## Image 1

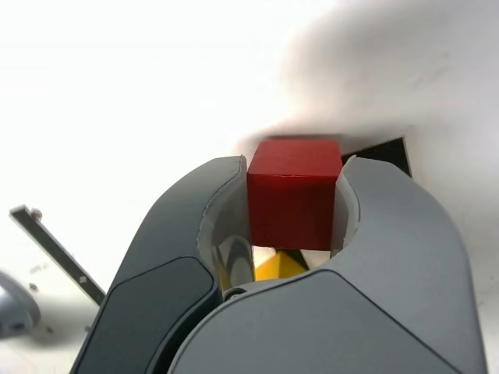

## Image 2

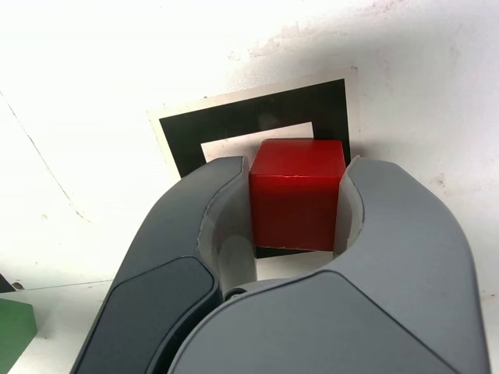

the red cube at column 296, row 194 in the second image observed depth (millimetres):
120
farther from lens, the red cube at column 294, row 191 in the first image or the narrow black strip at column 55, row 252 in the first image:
narrow black strip
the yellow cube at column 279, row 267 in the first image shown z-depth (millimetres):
213
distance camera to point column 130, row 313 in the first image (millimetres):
64
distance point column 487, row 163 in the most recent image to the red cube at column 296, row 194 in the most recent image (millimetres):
121
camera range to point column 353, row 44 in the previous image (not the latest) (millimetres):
147
